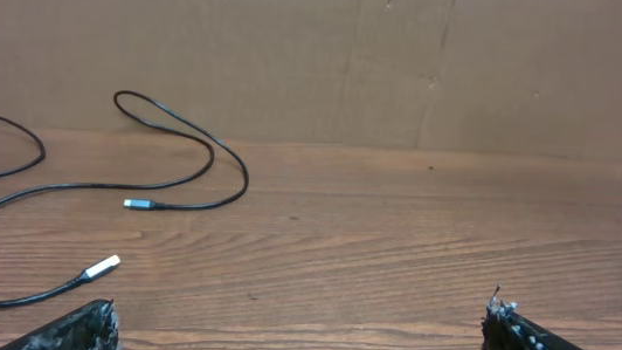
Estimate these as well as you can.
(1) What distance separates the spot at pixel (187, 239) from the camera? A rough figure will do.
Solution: In camera coordinates, the spot at pixel (187, 239) has a depth of 38 centimeters.
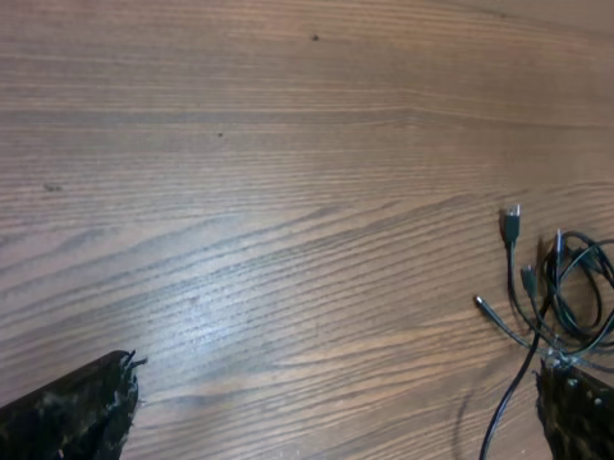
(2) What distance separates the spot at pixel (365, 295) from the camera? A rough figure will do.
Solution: In camera coordinates, the spot at pixel (365, 295) has a depth of 36 centimeters.
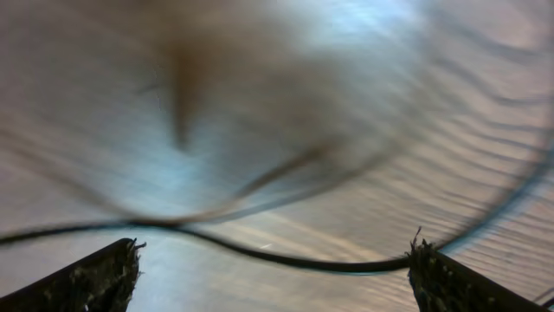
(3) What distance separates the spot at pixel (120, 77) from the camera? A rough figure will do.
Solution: In camera coordinates, the spot at pixel (120, 77) has a depth of 10 centimeters.
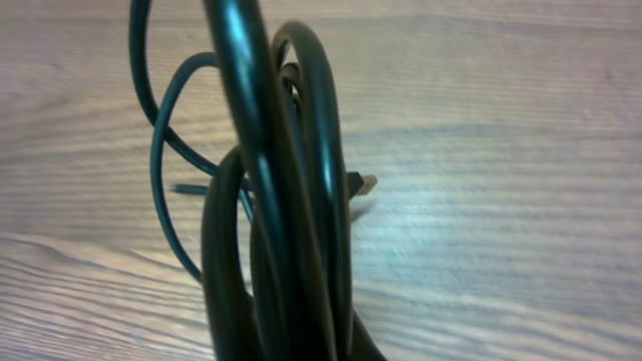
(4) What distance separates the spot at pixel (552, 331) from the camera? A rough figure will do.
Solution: In camera coordinates, the spot at pixel (552, 331) has a depth of 18 centimeters.
